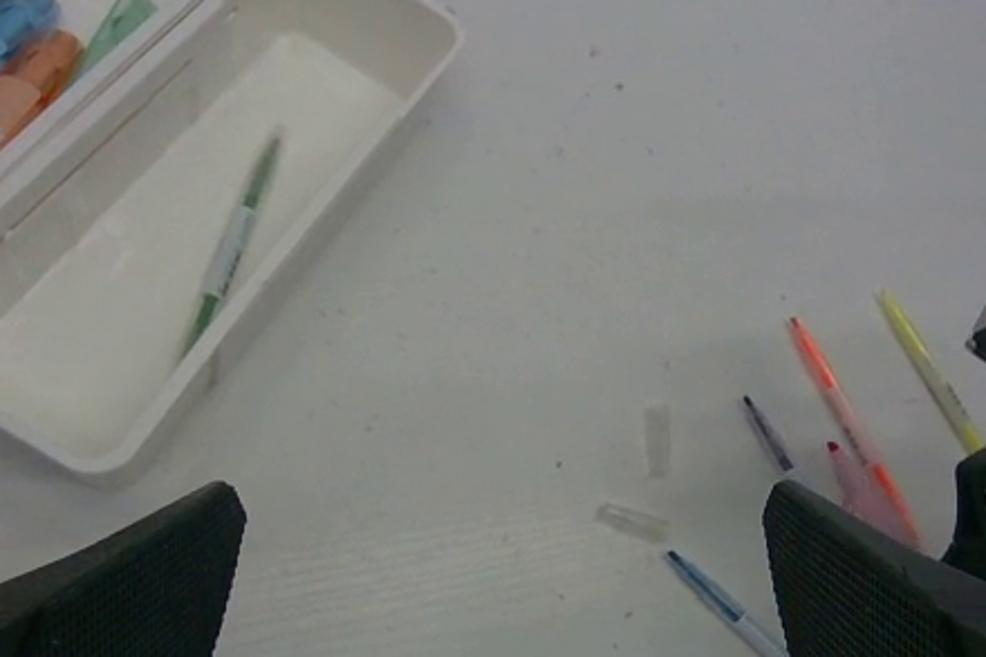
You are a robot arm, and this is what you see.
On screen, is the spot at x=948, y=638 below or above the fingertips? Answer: below
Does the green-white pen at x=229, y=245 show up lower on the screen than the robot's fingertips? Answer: no
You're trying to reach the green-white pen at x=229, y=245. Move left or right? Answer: left
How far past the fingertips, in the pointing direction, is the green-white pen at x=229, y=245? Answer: roughly 23 cm
